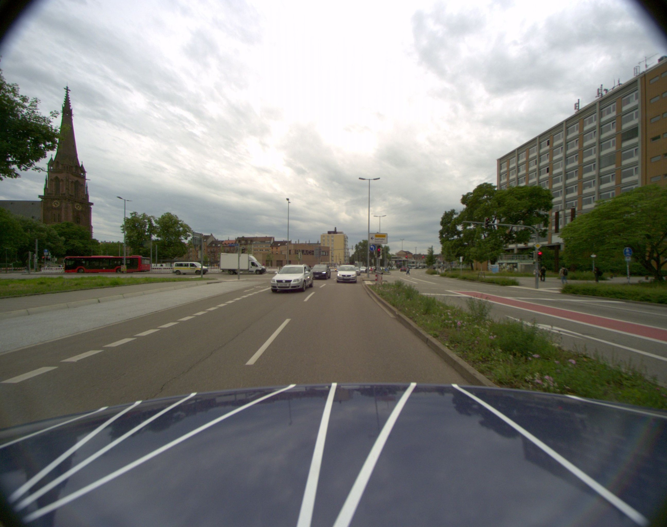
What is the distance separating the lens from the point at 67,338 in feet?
18.3

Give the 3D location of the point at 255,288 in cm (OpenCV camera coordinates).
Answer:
(-522, 146, 1549)

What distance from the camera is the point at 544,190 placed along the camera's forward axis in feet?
145

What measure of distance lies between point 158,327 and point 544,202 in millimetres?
59330

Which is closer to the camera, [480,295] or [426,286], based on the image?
[480,295]

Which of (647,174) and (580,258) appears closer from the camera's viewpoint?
(580,258)

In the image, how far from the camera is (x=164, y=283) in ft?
51.7

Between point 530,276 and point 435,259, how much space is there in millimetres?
23753

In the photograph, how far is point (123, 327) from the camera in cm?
658

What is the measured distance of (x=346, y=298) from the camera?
1101 cm

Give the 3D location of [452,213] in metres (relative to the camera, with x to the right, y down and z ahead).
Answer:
(30.12, -13.58, 60.07)

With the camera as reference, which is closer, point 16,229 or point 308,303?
point 308,303

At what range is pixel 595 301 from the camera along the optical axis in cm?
1285

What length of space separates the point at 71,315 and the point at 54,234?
346 feet

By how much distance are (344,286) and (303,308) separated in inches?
361

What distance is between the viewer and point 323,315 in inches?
299

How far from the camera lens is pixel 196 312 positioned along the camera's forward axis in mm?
8427

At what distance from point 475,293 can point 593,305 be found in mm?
5258

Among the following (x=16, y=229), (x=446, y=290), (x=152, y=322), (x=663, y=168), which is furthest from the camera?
(x=16, y=229)

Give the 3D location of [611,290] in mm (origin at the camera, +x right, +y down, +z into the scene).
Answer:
(15961, 1427, 13510)

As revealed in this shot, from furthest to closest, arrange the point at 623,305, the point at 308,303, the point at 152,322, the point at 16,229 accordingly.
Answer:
the point at 16,229 > the point at 623,305 > the point at 308,303 > the point at 152,322

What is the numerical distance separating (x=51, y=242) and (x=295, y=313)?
110 metres

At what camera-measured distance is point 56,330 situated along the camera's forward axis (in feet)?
20.3
